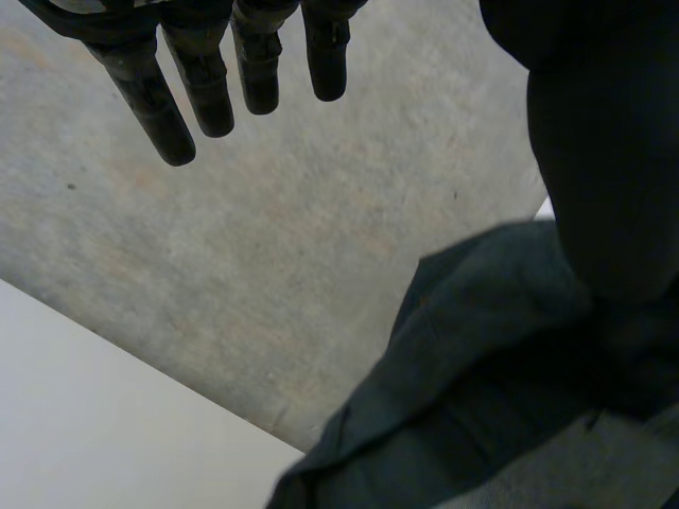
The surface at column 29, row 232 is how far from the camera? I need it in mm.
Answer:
Approximately 444 mm.
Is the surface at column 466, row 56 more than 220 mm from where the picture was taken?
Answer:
Yes.
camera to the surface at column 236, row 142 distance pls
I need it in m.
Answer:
Approximately 0.468 m.
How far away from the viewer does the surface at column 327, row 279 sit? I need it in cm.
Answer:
Approximately 49.1 cm.
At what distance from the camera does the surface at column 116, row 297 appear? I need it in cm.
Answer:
Approximately 46.0 cm.
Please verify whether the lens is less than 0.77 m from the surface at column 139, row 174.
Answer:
Yes.
